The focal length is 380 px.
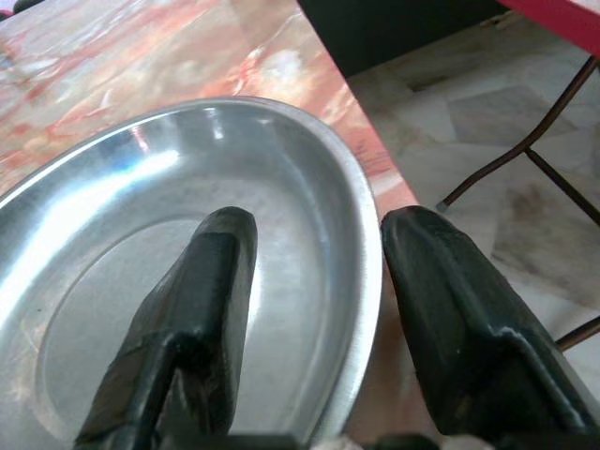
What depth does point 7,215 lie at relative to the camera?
168 mm

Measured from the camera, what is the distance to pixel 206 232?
0.300 ft

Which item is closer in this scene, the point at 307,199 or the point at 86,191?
the point at 307,199

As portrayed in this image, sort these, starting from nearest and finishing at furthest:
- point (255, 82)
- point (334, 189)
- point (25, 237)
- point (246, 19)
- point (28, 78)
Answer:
point (334, 189)
point (25, 237)
point (255, 82)
point (246, 19)
point (28, 78)

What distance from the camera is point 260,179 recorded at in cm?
15.8

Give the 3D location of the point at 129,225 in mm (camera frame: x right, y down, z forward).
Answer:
(-80, 2, 176)

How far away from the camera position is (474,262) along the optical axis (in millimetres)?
69

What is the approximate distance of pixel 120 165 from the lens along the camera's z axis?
181mm

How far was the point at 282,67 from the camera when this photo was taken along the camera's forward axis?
9.14 inches

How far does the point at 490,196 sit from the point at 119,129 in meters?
1.030

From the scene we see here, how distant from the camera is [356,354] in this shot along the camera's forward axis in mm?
76

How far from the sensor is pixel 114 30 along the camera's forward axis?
0.452 metres

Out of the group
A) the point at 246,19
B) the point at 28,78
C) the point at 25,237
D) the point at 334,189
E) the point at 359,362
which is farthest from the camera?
the point at 28,78

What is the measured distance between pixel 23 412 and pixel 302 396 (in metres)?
0.106

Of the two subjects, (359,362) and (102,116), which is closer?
(359,362)

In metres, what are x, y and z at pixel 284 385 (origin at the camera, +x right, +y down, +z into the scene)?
(-0.004, 0.047, 0.106)

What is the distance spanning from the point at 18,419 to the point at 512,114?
119.9cm

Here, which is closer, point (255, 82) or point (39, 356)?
point (39, 356)

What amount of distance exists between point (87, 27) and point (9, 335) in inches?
20.66

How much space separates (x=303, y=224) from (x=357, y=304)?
0.062m

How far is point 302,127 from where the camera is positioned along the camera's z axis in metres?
0.140

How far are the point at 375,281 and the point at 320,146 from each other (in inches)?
2.50

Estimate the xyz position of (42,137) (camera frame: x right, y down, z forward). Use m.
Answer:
(-0.213, -0.069, 0.306)
